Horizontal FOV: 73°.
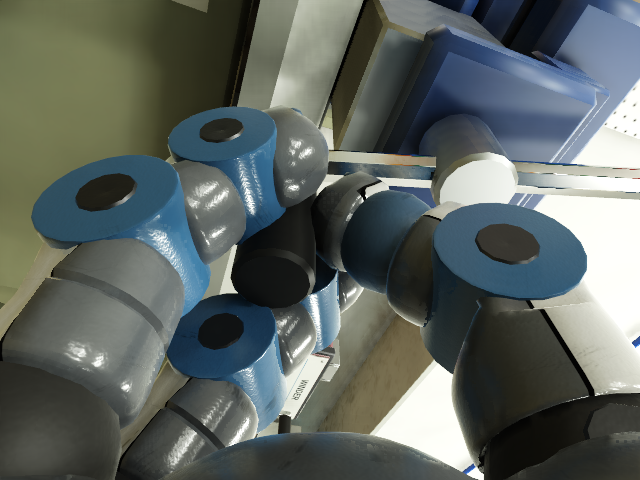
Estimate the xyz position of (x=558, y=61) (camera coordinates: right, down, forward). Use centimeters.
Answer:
(8.8, -6.6, 15.9)

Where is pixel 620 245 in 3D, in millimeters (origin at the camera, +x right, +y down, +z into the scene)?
(773, 14, 1105)

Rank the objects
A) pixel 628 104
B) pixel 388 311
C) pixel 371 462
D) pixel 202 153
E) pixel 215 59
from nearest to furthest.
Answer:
pixel 371 462
pixel 202 153
pixel 215 59
pixel 628 104
pixel 388 311

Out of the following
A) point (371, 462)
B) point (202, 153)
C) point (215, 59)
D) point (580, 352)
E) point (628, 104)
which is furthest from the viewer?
point (628, 104)

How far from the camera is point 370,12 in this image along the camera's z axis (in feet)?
0.537

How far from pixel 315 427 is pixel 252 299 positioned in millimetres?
1794

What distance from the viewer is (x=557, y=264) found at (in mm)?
73

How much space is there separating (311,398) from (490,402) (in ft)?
5.334

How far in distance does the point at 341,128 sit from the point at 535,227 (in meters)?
0.096

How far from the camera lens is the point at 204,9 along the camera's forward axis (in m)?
0.164

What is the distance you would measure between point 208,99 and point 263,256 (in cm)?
12.5

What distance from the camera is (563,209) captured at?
103.2cm

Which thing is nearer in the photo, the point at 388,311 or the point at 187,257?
the point at 187,257

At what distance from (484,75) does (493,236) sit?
75 mm

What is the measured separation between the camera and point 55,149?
20.2cm

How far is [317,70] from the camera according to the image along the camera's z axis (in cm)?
14.2

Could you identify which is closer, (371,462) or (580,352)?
(371,462)

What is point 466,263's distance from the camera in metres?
0.075

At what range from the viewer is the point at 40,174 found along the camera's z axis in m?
0.211

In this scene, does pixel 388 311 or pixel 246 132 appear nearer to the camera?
pixel 246 132

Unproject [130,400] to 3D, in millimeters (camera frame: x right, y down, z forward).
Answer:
(-25, 21, 56)

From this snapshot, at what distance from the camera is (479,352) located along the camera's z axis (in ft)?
0.215

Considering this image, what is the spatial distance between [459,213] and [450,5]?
168mm
